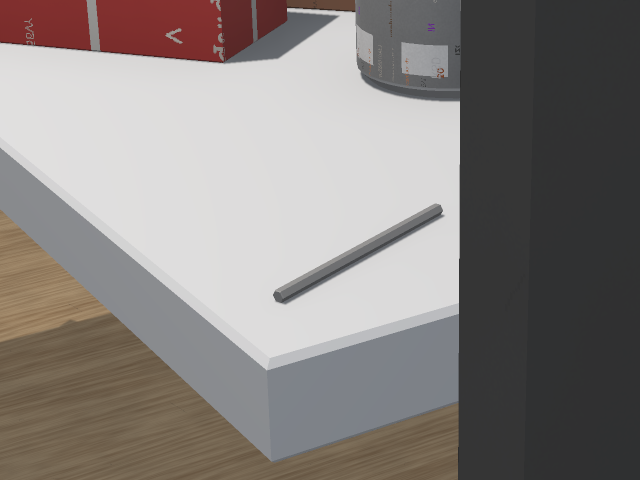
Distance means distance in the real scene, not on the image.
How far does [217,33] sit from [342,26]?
71 millimetres

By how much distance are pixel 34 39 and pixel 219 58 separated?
85mm

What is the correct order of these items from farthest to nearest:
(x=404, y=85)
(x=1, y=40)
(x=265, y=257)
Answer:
(x=1, y=40) > (x=404, y=85) > (x=265, y=257)

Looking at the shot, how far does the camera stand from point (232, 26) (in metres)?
0.620

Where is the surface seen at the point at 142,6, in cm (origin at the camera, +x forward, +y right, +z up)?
(62.1, -7.1, 9.3)

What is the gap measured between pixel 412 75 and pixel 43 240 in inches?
5.77

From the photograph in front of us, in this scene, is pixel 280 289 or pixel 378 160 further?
pixel 378 160

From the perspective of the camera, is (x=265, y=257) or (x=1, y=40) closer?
(x=265, y=257)

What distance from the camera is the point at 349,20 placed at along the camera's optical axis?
0.670m

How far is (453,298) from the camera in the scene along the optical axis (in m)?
0.413

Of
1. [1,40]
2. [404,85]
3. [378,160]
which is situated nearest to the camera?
[378,160]

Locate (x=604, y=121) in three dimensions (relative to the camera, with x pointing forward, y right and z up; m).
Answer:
(0.253, 0.046, 0.019)

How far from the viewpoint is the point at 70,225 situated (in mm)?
491

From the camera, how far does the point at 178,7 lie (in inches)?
24.21

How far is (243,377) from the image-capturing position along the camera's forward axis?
397 mm

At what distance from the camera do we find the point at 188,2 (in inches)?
24.11

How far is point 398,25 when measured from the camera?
56.0 cm

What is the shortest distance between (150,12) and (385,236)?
216 mm

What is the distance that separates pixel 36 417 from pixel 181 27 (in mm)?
1117

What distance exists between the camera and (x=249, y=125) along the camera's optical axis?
1.794 feet

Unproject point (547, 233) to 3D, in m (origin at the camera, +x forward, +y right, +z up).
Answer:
(0.255, 0.037, 0.001)

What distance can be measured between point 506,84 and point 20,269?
183.2cm

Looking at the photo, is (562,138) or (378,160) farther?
(378,160)
